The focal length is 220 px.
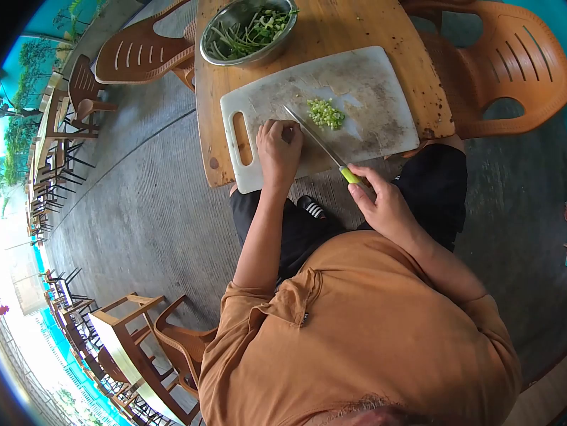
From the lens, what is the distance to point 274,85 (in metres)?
0.422

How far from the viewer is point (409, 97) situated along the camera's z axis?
351 millimetres

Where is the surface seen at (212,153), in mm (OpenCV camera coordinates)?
(-174, -144, 499)

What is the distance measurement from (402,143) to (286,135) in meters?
0.230

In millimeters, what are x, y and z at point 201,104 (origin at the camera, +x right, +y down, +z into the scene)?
(-223, -282, 496)

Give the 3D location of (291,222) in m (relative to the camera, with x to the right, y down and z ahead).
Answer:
(0.022, 0.024, 0.587)

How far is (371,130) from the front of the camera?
0.378 m

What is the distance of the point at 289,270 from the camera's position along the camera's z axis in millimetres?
488

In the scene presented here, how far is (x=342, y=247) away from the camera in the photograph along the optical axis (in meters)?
0.372

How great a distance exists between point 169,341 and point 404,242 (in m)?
1.154

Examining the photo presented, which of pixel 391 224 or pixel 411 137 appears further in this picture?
pixel 411 137

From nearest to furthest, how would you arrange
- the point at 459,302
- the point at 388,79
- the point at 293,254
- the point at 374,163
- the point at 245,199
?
1. the point at 459,302
2. the point at 388,79
3. the point at 293,254
4. the point at 245,199
5. the point at 374,163

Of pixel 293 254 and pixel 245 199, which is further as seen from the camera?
pixel 245 199

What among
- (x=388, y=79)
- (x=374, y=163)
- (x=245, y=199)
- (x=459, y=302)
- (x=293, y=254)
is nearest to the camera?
(x=459, y=302)

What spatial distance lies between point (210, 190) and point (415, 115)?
3.561 feet

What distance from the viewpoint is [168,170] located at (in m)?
1.294

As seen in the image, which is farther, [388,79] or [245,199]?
[245,199]

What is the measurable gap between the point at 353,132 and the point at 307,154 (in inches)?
4.10

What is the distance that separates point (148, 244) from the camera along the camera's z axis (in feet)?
4.695

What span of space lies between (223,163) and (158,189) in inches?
43.90

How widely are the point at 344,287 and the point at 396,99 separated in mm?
369

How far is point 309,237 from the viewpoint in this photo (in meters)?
0.521

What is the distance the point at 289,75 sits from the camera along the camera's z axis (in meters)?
0.411
